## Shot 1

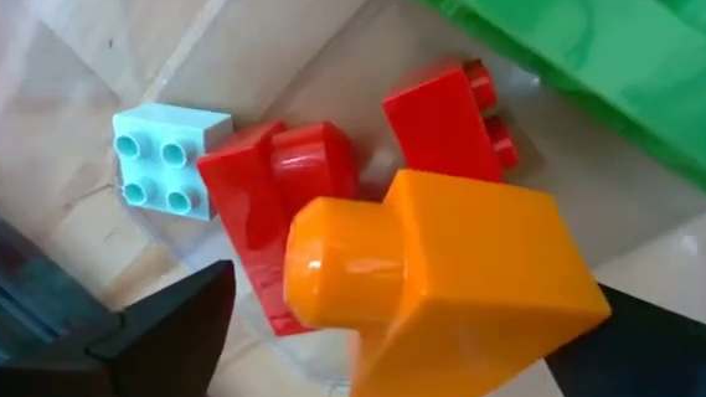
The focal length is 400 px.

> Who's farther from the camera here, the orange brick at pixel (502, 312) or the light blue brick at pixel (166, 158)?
The light blue brick
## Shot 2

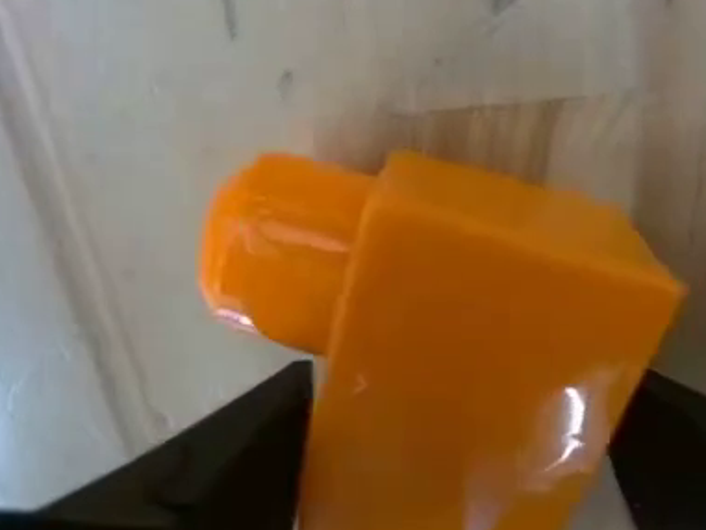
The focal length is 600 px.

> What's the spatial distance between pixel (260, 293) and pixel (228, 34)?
Roughly 40 millimetres
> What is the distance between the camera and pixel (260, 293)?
Roughly 83 millimetres
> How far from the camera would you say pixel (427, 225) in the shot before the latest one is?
Roughly 74 millimetres
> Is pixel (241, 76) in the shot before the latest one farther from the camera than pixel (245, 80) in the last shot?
Yes
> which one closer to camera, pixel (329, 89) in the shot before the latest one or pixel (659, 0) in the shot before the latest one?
Pixel (659, 0) in the shot before the latest one
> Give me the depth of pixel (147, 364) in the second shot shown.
Roughly 117 millimetres
